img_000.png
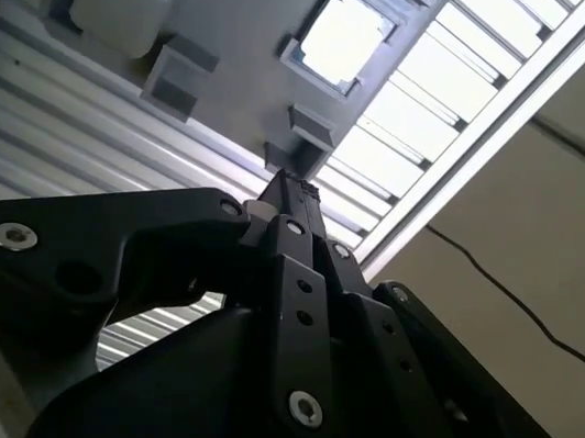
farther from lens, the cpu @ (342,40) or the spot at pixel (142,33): the cpu @ (342,40)
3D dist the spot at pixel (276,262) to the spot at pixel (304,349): 2.6 centimetres
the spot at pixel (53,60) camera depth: 29.5 centimetres
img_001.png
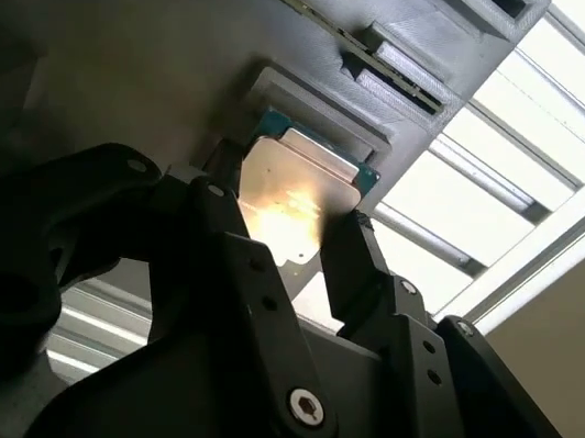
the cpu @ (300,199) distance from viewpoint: 14.7 centimetres
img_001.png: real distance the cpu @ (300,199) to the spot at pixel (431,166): 7.6 centimetres
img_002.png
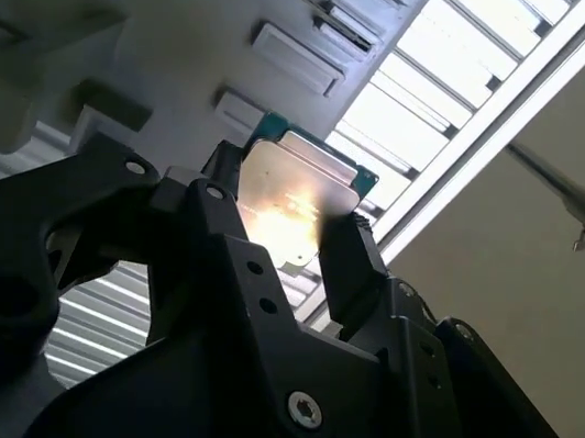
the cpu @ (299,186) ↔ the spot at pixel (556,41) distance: 23.6 centimetres
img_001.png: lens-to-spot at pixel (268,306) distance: 8.0 centimetres
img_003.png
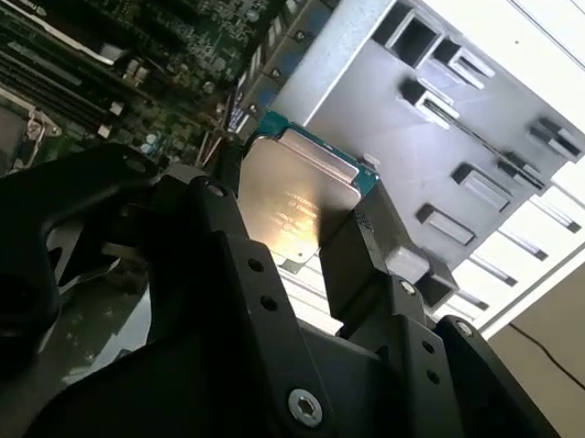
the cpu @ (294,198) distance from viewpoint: 14.9 centimetres
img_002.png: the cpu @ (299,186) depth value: 13.9 centimetres
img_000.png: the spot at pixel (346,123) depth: 32.4 centimetres
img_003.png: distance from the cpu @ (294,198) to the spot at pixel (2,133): 28.6 centimetres
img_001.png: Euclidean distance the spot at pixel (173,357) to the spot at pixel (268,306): 1.9 centimetres
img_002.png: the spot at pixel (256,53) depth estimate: 26.4 centimetres
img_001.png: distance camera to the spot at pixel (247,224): 14.7 centimetres
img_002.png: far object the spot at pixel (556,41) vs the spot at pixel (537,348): the spot at pixel (537,348)
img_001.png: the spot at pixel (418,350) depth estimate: 9.1 centimetres
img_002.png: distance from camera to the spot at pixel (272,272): 8.7 centimetres
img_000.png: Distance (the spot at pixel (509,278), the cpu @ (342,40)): 106.4 centimetres
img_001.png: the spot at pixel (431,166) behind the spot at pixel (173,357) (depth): 12.3 centimetres
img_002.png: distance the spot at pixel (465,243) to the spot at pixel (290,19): 124.1 centimetres
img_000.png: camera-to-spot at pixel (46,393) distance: 6.1 centimetres
